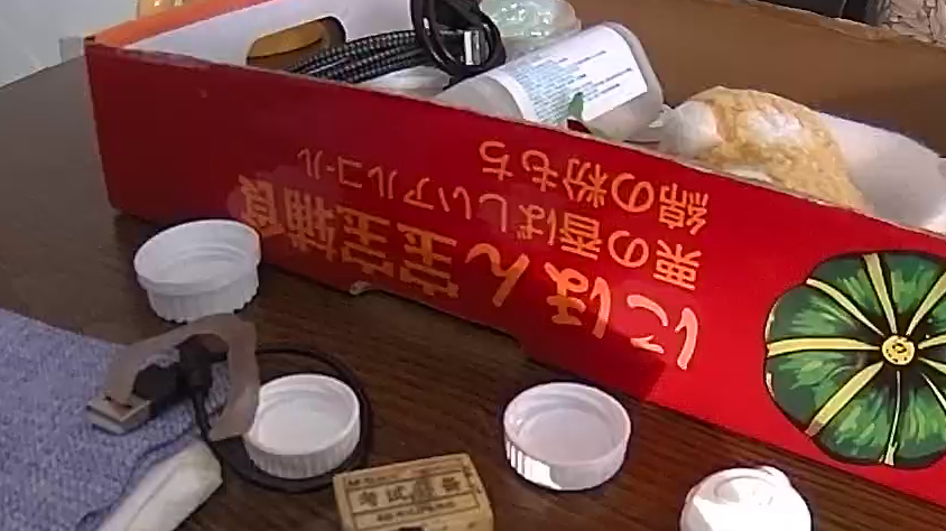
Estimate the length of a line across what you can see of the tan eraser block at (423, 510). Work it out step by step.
Physical size ≈ 3.2 cm
Endpoints: (340, 524), (488, 500)
Size in pixels = √((488 − 340)² + (524 − 500)²) = 150 px
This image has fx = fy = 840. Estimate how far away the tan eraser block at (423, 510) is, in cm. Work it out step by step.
Depth = focal length × physical size / size in pixels = 840 × 3.2 / 150 = 17.9 cm
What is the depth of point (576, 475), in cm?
19.0
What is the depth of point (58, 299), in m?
0.24
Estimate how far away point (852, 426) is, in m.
0.20
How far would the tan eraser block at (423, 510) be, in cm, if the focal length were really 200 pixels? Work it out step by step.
Depth = focal length × physical size / size in pixels = 200 × 3.2 / 150 = 4.3 cm
